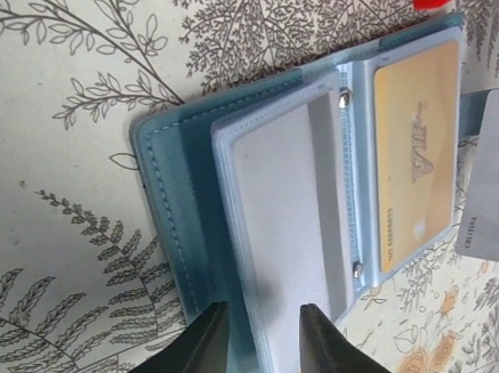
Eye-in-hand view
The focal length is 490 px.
fingertip distance (the wallet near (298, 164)) (millimetres) = 45
lateral correction for the gold card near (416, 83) = right
